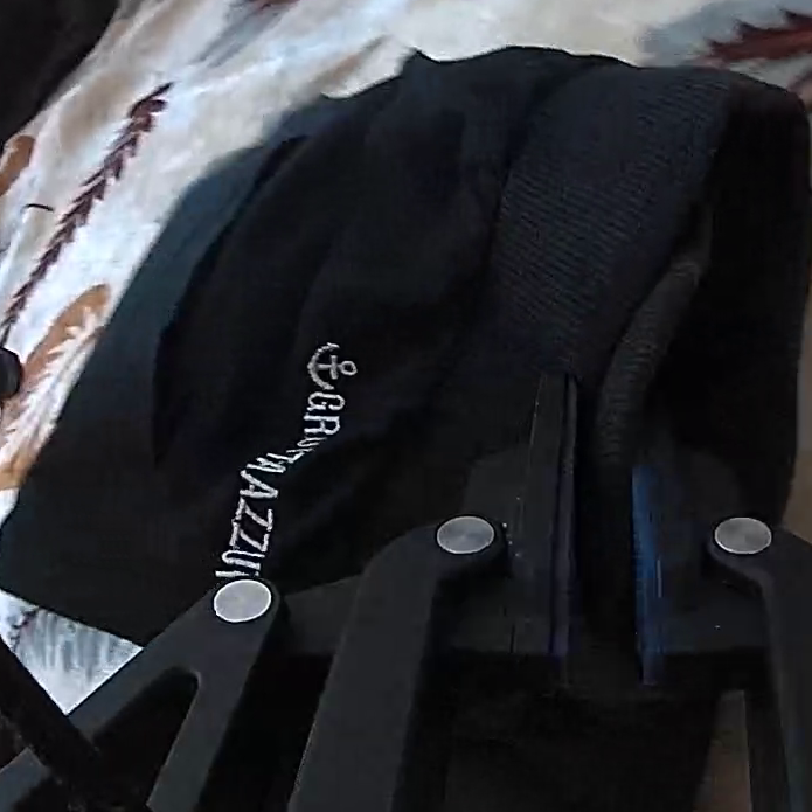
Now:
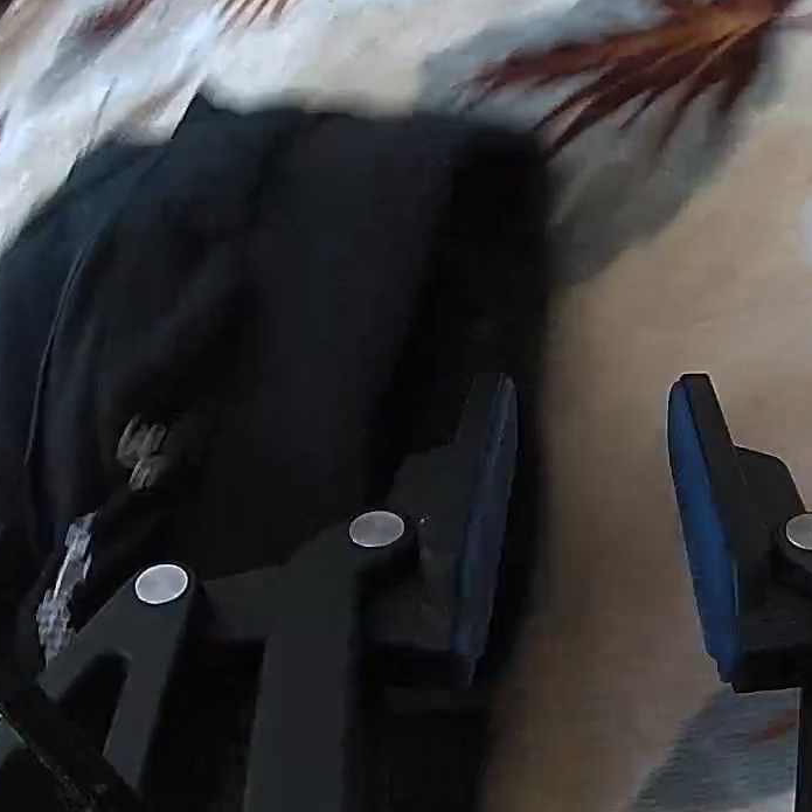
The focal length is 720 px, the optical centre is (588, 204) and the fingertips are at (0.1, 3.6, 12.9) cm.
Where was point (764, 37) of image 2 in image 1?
out of view
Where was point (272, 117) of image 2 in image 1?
[531, 57]
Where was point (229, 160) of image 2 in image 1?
[484, 97]
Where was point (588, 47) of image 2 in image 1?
out of view
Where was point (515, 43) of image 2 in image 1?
[738, 21]
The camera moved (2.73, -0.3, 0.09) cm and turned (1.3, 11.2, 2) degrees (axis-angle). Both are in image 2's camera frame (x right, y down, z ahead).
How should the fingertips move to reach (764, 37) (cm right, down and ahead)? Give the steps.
Match in image 1: out of view, so can't triangulate
Estimated depth ≈ 20.4 cm
Right of the camera ≈ 5.2 cm
Down from the camera ≈ -4.9 cm
From the fingertips = (right, down, depth) − fingertips = (5.2, -4.9, 20.4) − (0.1, 3.6, 12.9) = (5.1, -8.5, 7.5) cm
Is that point where the fingertips would close? no
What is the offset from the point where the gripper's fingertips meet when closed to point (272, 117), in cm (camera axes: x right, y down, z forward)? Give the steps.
Match in image 1: (531, 57)
Lens distortion: too large to triangulate
Estimated depth ≈ 17.1 cm
Right of the camera ≈ -8.1 cm
Down from the camera ≈ -2.2 cm
From the fingertips = (right, down, depth) − fingertips = (-8.1, -2.2, 17.1) − (0.1, 3.6, 12.9) = (-8.2, -5.8, 4.2) cm
Is that point where the fingertips would close? no
